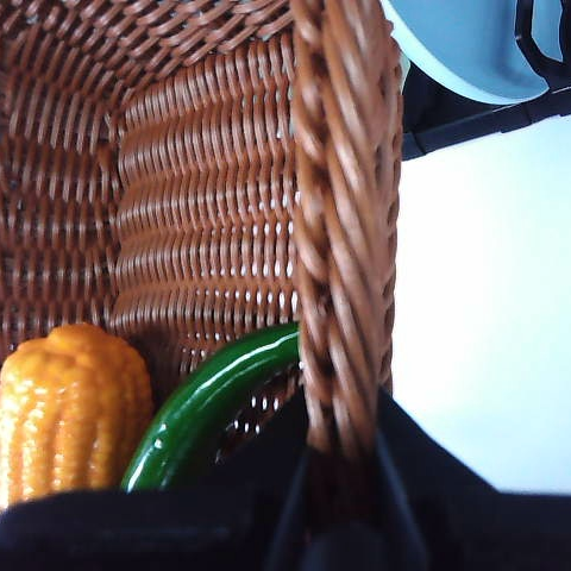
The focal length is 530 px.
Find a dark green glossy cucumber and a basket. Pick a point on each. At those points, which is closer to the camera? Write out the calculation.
Dark green glossy cucumber: pixel (206, 405), depth ≈ 14.9 cm
Basket: pixel (343, 202), depth ≈ 9.6 cm
Compare the depths: 9.6 < 14.9
Closer to the camera: basket
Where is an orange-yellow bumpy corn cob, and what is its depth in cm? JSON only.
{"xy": [69, 411], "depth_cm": 17.5}
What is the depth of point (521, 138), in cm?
43.4
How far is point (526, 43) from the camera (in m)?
0.380
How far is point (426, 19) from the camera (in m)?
0.357
